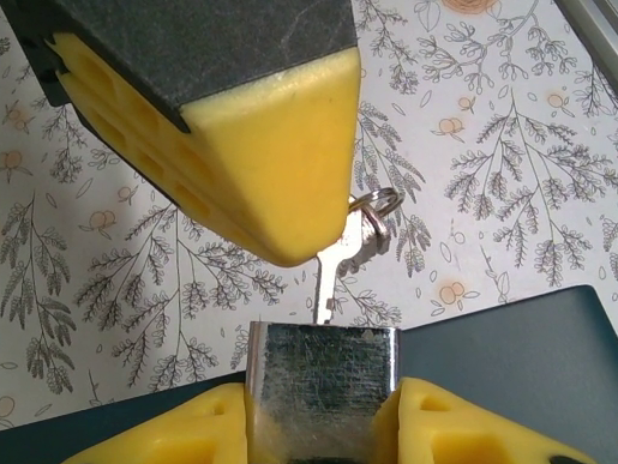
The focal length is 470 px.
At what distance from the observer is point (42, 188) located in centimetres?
25.8

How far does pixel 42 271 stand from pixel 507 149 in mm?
261

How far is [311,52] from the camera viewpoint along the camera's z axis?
0.079 meters

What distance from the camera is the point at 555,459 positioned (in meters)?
0.062

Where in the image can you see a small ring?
(378, 208)

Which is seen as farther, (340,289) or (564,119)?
(564,119)

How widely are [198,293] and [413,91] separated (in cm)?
17.0

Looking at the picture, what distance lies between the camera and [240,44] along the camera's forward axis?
0.245 ft

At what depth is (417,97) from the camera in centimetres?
27.8

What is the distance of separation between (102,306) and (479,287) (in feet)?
0.627

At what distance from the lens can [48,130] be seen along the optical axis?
27.2 cm

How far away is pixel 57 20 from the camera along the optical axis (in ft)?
0.250

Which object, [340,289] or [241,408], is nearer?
[241,408]

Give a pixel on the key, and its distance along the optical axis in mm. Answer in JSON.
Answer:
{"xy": [328, 279], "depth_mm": 101}

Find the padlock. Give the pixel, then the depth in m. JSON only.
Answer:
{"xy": [321, 387], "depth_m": 0.085}

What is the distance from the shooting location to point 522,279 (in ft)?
0.780

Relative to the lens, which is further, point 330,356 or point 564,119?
point 564,119

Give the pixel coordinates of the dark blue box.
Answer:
[525, 357]

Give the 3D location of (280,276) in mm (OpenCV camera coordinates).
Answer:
(-15, 23, 239)

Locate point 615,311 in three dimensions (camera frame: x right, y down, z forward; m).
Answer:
(0.154, 0.040, 0.232)

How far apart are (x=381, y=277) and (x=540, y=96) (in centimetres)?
15.1
